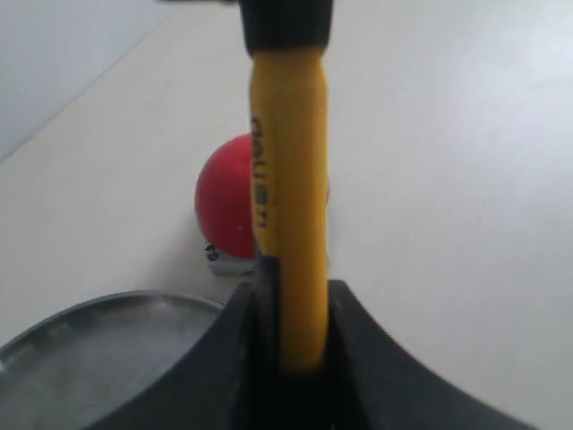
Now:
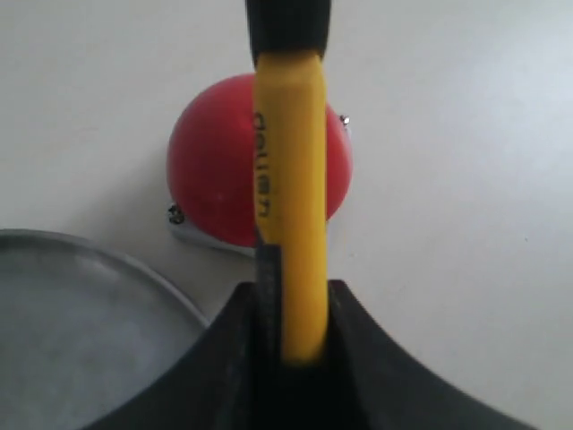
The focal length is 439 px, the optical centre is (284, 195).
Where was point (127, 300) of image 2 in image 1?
[193, 326]
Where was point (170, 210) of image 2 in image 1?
[207, 250]
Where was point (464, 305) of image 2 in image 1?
[446, 261]
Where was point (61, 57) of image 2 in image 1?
[102, 174]
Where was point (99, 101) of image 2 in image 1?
[138, 196]
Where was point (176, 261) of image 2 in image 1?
[221, 290]
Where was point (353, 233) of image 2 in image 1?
[347, 233]
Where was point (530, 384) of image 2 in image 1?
[515, 305]
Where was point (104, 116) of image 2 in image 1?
[143, 205]
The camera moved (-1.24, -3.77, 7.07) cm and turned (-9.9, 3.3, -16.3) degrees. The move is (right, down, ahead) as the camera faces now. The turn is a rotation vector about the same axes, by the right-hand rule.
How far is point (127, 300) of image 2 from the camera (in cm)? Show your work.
In image 1: (193, 326)
Lens distortion: small
With the camera's turn undone = (193, 326) rotated by (9.9, -3.3, 16.3) degrees = (148, 216)
Shift in y = 216 - 300 = -84 px
Pixels from centre = 216 - 195 = 21 px
Depth = (focal length * move down - pixels from centre * move ahead) / shift = (439 * (-3.77) - 21 * 7.07) / (-84) = (-1655.03 - 148.47) / (-84) = -1803.5 / (-84) = 21.5 cm
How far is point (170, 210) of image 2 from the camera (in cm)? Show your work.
In image 1: (207, 250)
Lens distortion: small
With the camera's turn undone = (207, 250) rotated by (9.9, -3.3, 16.3) degrees = (179, 147)
Shift in y = 147 - 210 = -63 px
Pixels from centre = 147 - 195 = -48 px
Depth = (focal length * move down - pixels from centre * move ahead) / shift = (439 * (-3.77) - (-48) * 7.07) / (-63) = (-1655.03 - (-339.36)) / (-63) = -1315.67 / (-63) = 20.9 cm
